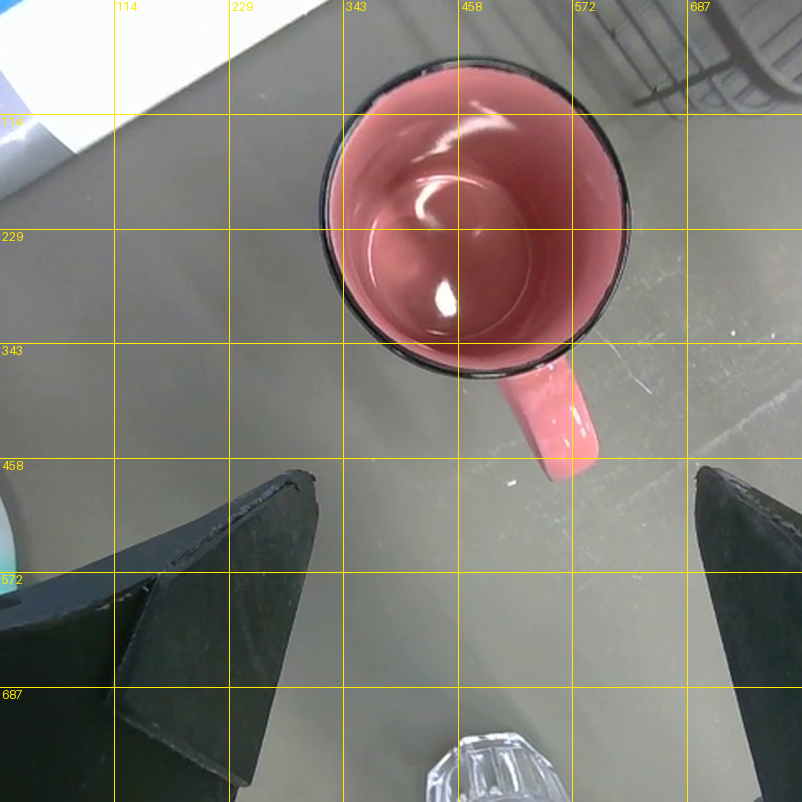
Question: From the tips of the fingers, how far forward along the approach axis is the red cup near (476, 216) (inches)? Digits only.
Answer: 6.6

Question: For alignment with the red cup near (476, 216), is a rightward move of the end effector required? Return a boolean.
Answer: False

